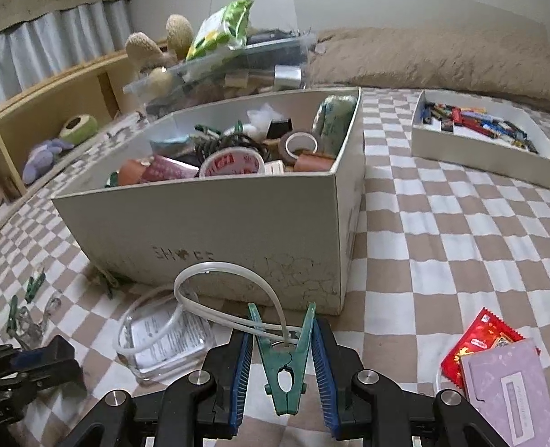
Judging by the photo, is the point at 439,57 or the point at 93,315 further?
the point at 439,57

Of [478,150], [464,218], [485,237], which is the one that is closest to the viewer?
[485,237]

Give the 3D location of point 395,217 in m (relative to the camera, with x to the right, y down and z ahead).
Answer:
(0.126, -0.008, 0.274)

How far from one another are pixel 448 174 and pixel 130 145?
449 millimetres

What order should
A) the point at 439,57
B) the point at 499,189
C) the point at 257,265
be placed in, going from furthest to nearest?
the point at 439,57
the point at 499,189
the point at 257,265

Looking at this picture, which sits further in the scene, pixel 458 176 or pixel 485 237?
pixel 458 176

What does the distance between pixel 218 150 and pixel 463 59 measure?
2.784 ft

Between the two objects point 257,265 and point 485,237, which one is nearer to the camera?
point 257,265

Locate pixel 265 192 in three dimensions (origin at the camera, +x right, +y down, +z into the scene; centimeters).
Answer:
(-0.5, -1.6, 14.8)

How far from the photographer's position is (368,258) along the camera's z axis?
235 millimetres

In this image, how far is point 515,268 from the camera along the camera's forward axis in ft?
0.603

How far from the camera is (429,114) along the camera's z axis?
0.511m

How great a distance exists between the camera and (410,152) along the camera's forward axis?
0.399m

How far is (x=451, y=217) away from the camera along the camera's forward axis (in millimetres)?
259

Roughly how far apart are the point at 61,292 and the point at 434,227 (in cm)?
44.5

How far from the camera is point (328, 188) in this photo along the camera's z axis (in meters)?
0.135

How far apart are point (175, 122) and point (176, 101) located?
0.270 feet

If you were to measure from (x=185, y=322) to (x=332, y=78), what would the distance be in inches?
34.31

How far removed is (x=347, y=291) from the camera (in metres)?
0.210

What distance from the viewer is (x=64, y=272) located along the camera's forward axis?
11.95 inches

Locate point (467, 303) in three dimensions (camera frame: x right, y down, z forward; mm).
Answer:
(150, 59, 172)

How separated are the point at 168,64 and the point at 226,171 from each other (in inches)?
15.67

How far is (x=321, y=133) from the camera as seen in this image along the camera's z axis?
0.269 m
